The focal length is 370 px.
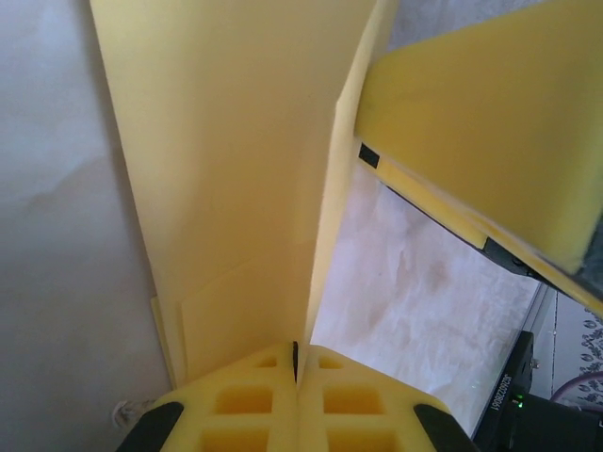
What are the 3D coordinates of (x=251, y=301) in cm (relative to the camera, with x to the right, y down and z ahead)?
(-1.1, 1.8, 9.2)

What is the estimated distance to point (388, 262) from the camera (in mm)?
147

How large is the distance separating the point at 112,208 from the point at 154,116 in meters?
0.019

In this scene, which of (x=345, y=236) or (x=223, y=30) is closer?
(x=223, y=30)

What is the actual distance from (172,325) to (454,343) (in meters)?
0.190

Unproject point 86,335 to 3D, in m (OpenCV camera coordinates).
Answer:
(-0.037, 0.019, 0.066)

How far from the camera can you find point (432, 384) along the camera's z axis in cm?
19.6

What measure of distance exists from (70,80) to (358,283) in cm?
10.3

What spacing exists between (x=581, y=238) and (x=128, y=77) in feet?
0.240

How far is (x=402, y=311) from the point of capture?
160 millimetres

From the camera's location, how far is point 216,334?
0.085 metres

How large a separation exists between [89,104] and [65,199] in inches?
0.66

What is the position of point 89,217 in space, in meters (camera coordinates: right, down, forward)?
(-0.036, -0.002, 0.064)

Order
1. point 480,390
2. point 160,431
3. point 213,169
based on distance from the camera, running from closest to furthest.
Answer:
point 160,431
point 213,169
point 480,390

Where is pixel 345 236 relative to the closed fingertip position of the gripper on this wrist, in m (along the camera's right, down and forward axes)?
(0.016, -0.032, 0.029)

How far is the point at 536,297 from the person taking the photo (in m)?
0.419

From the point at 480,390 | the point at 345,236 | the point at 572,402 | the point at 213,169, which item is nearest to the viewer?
the point at 213,169

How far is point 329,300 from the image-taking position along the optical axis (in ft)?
0.392

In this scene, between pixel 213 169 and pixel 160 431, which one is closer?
pixel 160 431

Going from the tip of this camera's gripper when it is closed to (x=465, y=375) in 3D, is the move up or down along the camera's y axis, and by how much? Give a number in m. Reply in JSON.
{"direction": "down", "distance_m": 0.062}

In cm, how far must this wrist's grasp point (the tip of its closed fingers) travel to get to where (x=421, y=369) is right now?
11.4

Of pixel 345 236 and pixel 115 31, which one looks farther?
pixel 345 236

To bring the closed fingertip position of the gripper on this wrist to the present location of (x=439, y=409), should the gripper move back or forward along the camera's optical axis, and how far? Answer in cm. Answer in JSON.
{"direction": "back", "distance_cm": 3.1}

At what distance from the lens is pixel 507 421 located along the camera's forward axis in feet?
0.964

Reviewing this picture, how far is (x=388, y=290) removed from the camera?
0.150 metres

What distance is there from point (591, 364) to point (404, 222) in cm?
59.7

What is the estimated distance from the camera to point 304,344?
0.094 meters
